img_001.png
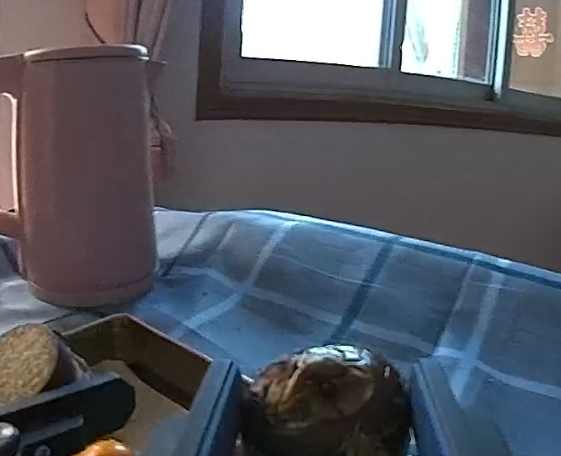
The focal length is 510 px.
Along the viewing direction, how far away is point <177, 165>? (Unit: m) approx. 1.22m
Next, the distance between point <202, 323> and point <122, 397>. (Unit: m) approx. 0.27m
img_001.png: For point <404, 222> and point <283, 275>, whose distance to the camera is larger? point <404, 222>
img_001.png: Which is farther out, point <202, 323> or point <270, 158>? point <270, 158>
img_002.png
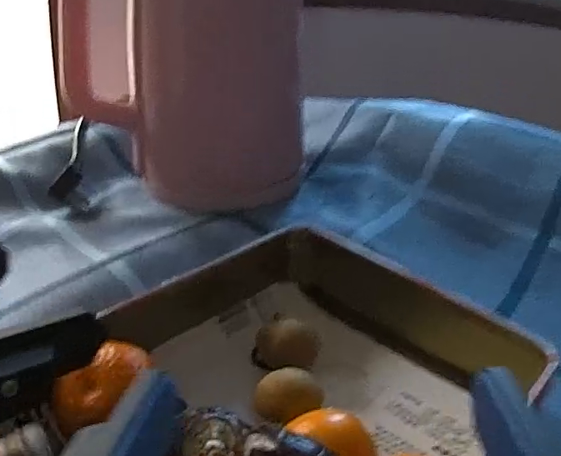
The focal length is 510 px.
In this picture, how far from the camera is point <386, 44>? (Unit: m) approx. 1.18m
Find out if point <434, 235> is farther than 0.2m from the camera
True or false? true
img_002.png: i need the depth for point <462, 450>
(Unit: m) approx. 0.19m
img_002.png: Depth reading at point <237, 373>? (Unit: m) approx. 0.23m
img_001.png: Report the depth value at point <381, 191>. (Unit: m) approx. 1.54m
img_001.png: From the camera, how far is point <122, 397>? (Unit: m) approx. 0.14m
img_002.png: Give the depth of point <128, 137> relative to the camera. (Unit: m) approx. 0.46m
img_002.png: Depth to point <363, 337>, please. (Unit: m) approx. 0.25m
